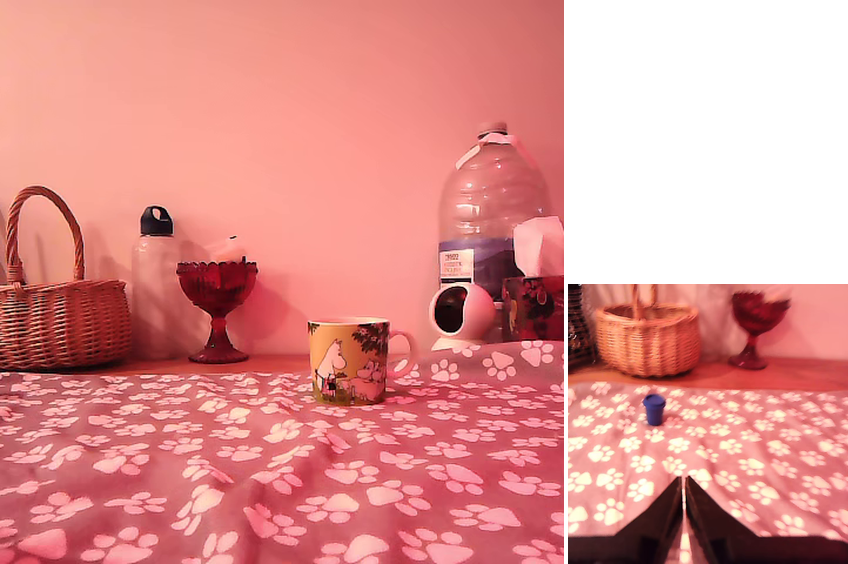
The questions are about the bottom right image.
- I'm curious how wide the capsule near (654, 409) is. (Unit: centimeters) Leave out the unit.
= 2.6
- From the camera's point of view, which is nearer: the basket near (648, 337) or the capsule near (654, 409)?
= capsule
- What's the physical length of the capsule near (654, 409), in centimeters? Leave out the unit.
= 4.9
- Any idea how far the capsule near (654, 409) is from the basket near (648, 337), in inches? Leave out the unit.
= 6.8
